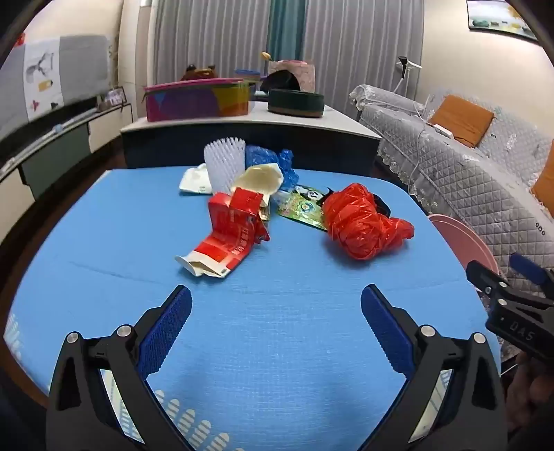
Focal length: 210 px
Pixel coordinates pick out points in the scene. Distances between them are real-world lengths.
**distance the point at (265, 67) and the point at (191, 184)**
~78.8 inches.

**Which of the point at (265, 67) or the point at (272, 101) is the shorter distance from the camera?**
The point at (272, 101).

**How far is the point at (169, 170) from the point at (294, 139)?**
~10.6 inches.

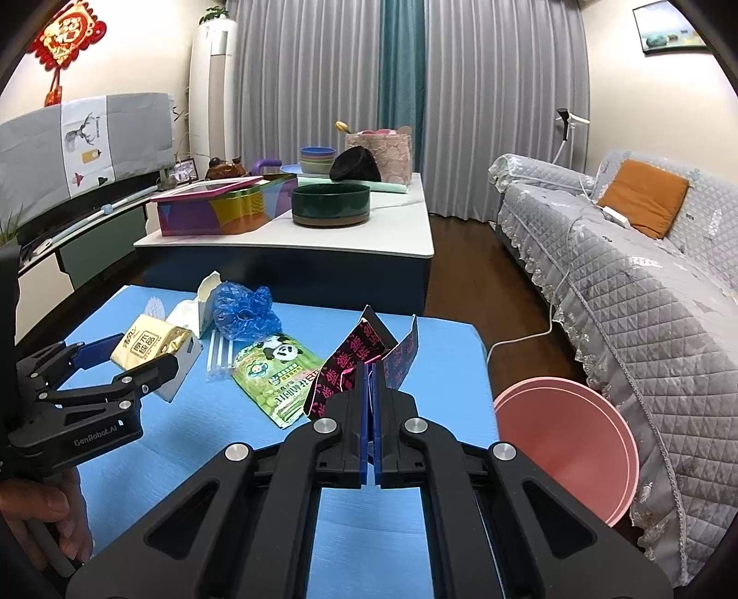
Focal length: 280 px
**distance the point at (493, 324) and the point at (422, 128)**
~63.3 inches.

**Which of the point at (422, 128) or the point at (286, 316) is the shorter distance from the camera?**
The point at (286, 316).

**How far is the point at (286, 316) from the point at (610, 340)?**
~29.1 inches.

